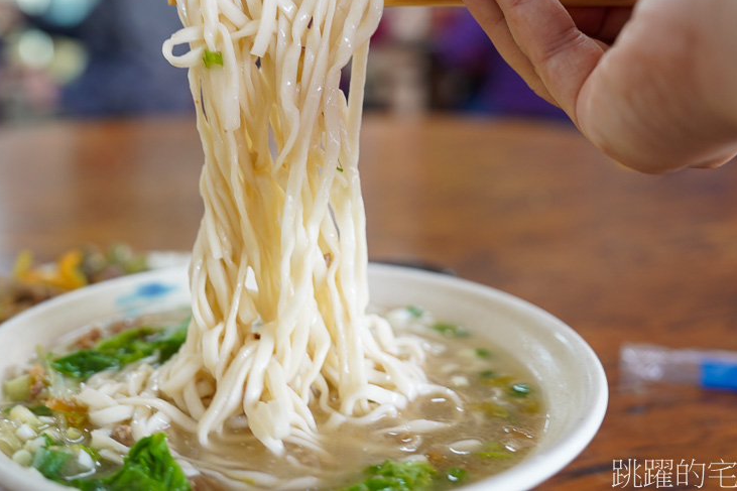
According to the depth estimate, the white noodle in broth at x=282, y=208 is 14.0 inches from the camera.
